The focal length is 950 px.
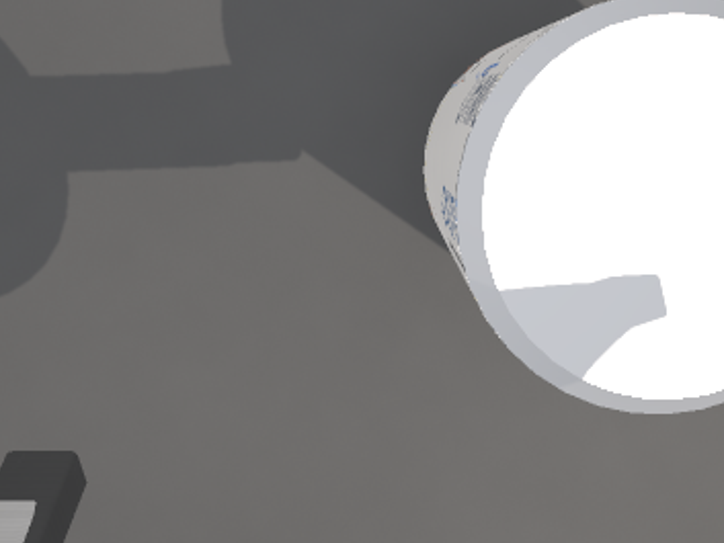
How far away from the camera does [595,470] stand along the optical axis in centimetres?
28.0

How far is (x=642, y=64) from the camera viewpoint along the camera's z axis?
15.1 cm

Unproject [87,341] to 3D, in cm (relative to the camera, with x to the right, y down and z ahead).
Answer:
(-7.5, 1.9, 27.4)

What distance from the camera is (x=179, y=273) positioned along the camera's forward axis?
0.270m

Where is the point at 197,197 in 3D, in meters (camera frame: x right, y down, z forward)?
(-0.045, -0.021, 0.267)

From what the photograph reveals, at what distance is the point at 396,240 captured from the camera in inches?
10.56

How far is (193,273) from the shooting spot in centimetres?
27.0

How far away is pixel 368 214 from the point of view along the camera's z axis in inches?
10.51

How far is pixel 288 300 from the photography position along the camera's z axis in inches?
10.69

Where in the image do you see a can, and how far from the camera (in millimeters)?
(653, 199), 155 millimeters

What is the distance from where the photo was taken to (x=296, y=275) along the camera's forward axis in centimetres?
27.0
